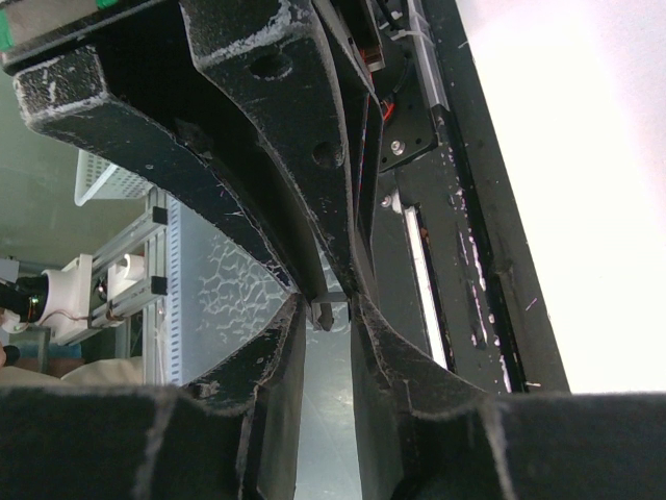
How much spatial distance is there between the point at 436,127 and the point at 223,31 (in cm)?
36.8

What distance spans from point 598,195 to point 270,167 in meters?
0.276

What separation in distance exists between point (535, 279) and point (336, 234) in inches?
10.18

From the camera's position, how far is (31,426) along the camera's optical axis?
1.28 inches

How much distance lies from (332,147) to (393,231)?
0.328 meters

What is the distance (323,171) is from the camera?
112 millimetres

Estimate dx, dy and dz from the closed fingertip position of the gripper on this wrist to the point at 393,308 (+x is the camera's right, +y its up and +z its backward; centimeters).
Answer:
(5.8, -3.7, -26.4)

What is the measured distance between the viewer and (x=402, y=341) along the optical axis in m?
0.102

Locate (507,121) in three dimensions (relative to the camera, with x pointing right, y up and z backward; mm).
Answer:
(146, 108, -374)

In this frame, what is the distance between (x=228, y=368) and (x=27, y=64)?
0.068 meters

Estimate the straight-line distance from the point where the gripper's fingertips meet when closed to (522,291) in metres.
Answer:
0.243

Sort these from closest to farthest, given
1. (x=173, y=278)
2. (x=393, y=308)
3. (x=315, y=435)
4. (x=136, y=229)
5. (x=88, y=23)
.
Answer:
(x=88, y=23) < (x=393, y=308) < (x=315, y=435) < (x=173, y=278) < (x=136, y=229)

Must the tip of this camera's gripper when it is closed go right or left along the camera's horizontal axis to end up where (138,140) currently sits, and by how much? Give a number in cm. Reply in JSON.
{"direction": "left", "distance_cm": 4.0}

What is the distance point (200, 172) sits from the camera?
0.111 m

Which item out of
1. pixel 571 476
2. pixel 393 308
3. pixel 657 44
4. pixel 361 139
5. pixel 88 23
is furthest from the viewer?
pixel 393 308

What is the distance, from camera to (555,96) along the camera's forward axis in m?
0.350

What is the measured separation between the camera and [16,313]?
2.731ft

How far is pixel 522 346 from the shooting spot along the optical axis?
13.16 inches

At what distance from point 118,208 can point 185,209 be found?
0.259 meters

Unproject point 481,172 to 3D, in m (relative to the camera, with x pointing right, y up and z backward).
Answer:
(0.128, 0.067, -0.387)

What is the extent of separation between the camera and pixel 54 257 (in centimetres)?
181.5

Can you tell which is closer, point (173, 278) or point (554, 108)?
point (554, 108)

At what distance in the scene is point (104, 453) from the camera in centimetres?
3.1

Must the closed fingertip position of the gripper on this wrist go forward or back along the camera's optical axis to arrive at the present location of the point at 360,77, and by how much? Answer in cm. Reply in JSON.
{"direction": "back", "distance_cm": 2.4}

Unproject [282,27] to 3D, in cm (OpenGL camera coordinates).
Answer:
(-0.8, 3.6, -7.2)
